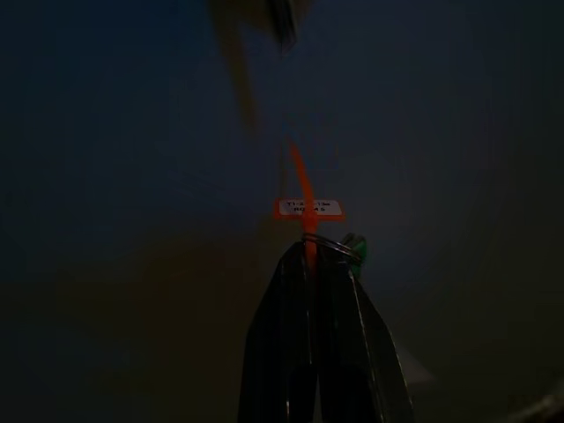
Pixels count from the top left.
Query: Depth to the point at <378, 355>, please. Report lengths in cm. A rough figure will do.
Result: Somewhere near 7 cm.
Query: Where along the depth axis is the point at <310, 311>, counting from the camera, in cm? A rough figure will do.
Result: I'd say 8 cm.
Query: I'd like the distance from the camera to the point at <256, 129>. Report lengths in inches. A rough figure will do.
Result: About 4 in.
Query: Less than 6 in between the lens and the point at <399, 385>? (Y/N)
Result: Y
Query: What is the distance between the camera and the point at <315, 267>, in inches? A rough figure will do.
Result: Roughly 4 in from the viewpoint.
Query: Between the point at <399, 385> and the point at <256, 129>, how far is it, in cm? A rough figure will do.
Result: ~8 cm
